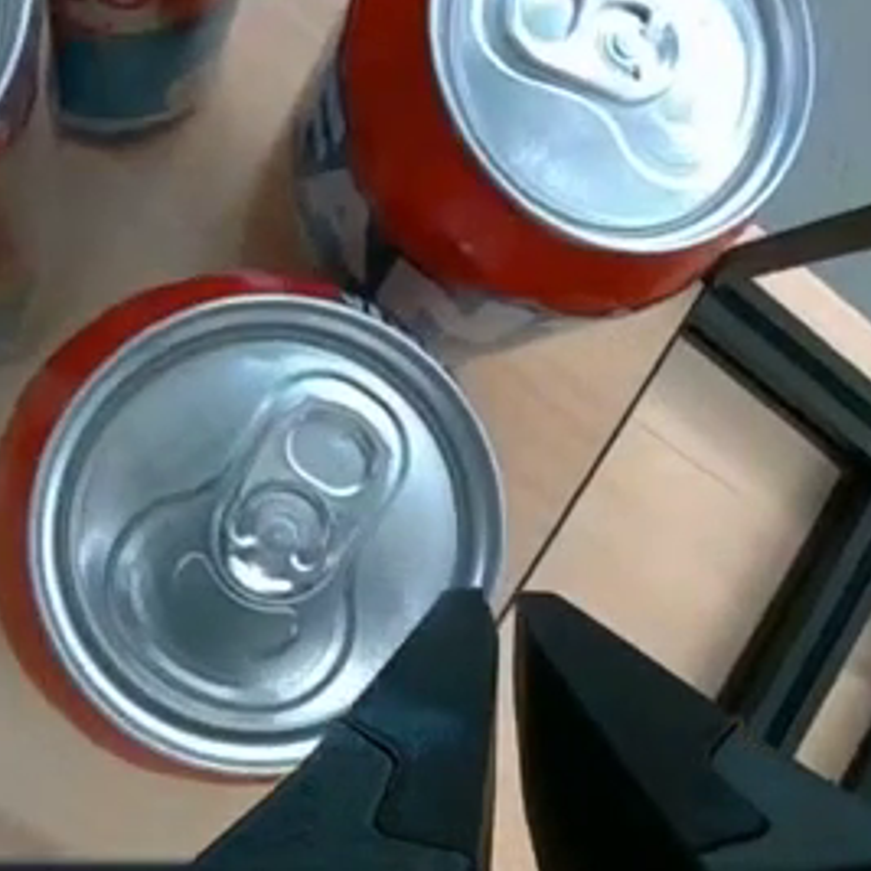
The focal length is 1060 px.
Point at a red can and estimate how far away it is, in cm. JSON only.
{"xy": [246, 490], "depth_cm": 11.9}
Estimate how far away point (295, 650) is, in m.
0.12
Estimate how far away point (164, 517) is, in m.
0.12
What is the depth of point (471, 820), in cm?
6.3
